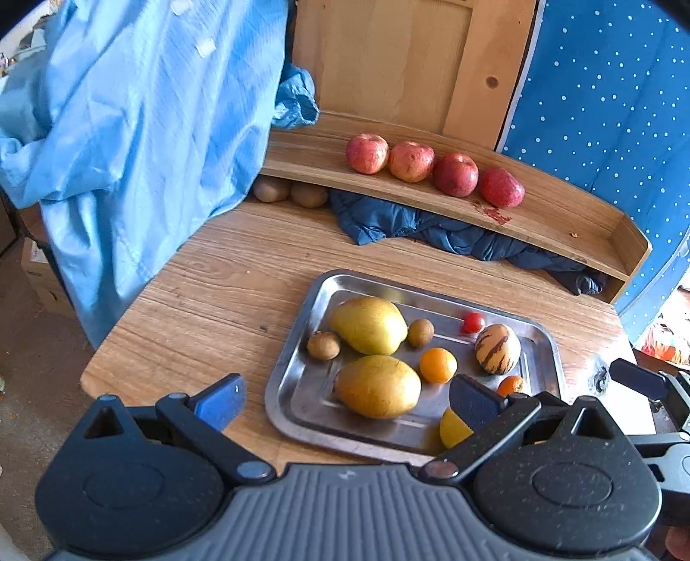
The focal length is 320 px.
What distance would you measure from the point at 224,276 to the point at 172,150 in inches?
6.57

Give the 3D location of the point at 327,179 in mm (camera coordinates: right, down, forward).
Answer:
(-29, -168, 423)

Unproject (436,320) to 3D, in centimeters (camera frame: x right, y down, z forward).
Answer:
(10.1, 2.4, 35.6)

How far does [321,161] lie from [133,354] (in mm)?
372

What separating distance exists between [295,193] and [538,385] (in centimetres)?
42.6

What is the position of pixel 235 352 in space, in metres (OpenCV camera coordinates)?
(-0.109, 0.051, 0.293)

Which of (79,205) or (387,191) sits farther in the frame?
(387,191)

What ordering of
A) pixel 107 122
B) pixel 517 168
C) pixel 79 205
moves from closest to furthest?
pixel 107 122
pixel 79 205
pixel 517 168

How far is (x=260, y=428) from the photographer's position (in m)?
0.246

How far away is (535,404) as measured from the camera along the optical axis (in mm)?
84

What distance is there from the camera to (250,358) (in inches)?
11.44

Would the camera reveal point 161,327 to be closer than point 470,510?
No

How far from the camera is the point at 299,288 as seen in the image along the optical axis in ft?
1.193

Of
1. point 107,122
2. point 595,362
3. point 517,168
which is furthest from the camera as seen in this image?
point 517,168

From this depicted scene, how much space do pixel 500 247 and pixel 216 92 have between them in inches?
17.72

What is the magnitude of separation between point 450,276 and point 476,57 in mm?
337

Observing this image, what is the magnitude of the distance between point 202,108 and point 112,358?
0.307 metres

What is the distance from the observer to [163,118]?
27.5cm

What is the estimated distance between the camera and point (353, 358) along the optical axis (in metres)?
0.306

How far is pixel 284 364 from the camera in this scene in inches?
10.93

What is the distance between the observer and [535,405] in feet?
0.274

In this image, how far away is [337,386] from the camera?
0.835 feet

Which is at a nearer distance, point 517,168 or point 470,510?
point 470,510
